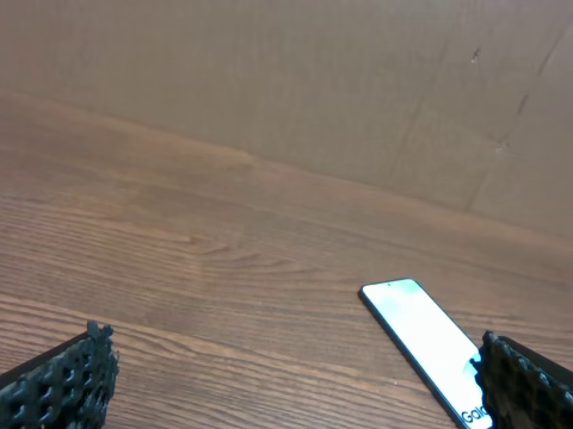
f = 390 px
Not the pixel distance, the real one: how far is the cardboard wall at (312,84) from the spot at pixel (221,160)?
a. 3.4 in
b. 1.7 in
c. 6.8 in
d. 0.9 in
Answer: c
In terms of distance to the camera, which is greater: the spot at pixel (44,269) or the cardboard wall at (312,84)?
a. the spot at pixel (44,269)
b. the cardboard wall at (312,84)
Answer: b
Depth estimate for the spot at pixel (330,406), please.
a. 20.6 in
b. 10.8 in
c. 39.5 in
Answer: b
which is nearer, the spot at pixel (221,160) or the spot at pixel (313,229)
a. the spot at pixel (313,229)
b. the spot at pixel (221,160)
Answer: a
